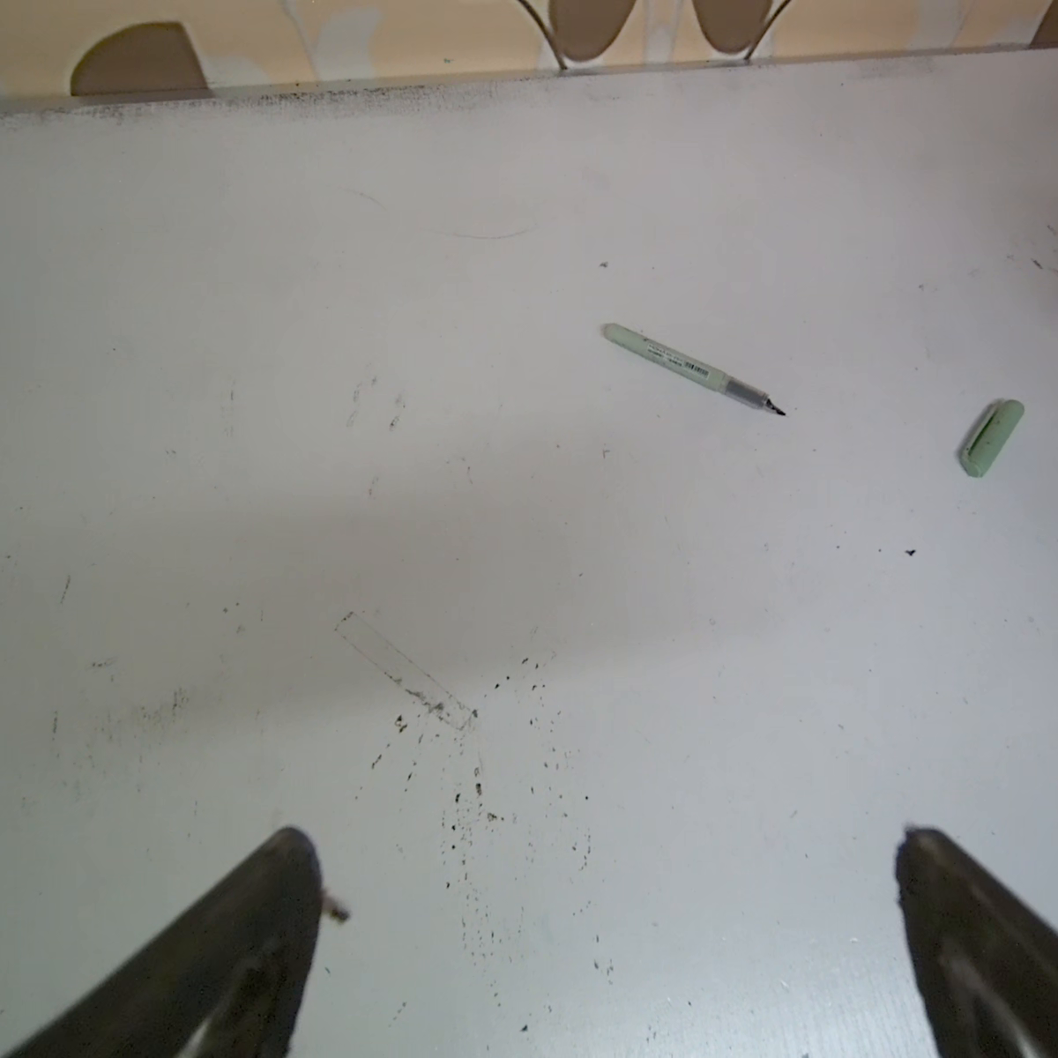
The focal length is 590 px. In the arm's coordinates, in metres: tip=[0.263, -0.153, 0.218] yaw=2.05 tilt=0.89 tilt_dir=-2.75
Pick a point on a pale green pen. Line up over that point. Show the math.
Pale green pen: at (622, 336)
Going straight down, the gripper lands at: (565, 824)
Gap right in the picture ≈ 0.028 m
Gap up in the picture ≈ 0.262 m
Picture right, in the arm's axes = (cos(yaw), sin(yaw)) = (cos(2.05), sin(2.05)) = (-0.461, 0.887)
Picture up, in the arm's axes = (-sin(yaw), cos(yaw)) = (-0.887, -0.461)
Move = gap right × picture right + gap up × picture up = 0.028 × (-0.461, 0.887) + 0.262 × (-0.887, -0.461) = (-0.245, -0.096) m
Target = tip + move = (0.263, -0.153) + (-0.245, -0.096) = (0.018, -0.249) m
Distance to move = √((-0.245)² + (-0.096)²) = 0.263 m
Lined up before moving (within 0.02 m)? 0.263 ≥ 0.02, so no
